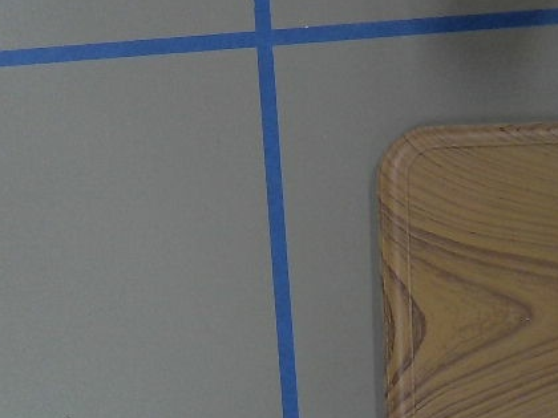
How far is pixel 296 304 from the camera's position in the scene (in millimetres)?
391

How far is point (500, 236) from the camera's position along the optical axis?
38.1 cm

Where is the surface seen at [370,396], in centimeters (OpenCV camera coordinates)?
(5.7, 11.9, 39.3)

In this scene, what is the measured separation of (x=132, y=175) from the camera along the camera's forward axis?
1.262ft

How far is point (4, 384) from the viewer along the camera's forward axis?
382 mm

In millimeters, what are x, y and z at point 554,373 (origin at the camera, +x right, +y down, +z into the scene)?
(166, 100, 383)

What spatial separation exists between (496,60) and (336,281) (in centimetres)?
17.0

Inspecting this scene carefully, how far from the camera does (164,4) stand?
0.385 m

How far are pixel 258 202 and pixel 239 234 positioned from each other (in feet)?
0.076

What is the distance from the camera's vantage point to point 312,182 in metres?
0.391

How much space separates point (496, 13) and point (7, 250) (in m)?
0.341

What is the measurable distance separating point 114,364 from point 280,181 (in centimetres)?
15.8

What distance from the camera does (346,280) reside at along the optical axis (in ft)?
1.286

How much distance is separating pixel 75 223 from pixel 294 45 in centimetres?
17.8

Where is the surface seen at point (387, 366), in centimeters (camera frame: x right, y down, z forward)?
(6.6, 9.7, 38.4)

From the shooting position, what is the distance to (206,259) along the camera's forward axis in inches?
15.26

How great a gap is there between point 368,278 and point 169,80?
0.580 ft

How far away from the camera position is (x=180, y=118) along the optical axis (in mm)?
386
